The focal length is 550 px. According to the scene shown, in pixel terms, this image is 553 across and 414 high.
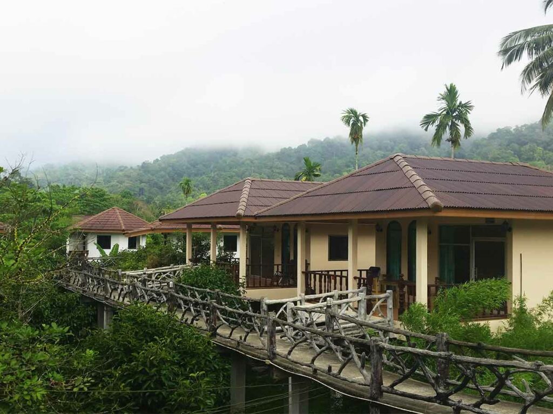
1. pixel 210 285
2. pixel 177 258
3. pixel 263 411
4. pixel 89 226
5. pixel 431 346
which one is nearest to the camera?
pixel 431 346

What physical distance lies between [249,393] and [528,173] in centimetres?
969

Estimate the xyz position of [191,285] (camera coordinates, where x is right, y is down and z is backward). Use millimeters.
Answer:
(-2334, 2156, -15125)

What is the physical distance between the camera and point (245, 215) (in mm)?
16734

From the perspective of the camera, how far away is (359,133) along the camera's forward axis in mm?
52375

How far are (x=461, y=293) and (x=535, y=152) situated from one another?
6469cm

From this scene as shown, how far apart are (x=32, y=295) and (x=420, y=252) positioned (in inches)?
291

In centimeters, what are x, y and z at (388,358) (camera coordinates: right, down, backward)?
(198, 270, -977)

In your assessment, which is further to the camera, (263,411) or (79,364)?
(263,411)

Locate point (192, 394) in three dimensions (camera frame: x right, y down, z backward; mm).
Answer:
(-1381, 3095, -9062)

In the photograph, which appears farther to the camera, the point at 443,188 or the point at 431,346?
the point at 443,188

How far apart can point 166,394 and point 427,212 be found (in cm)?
553

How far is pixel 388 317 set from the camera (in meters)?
11.3

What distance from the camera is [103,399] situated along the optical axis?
8.94 meters

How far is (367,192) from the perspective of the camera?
1304 centimetres

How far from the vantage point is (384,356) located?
883 cm

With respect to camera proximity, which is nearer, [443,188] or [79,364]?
[79,364]

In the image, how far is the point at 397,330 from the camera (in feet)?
25.7

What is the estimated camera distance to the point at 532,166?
16750 mm

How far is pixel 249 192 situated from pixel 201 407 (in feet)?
36.8

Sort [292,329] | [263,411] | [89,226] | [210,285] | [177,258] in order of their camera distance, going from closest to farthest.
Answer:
[292,329], [263,411], [210,285], [177,258], [89,226]

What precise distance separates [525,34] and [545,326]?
66.0 feet

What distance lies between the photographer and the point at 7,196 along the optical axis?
7141mm
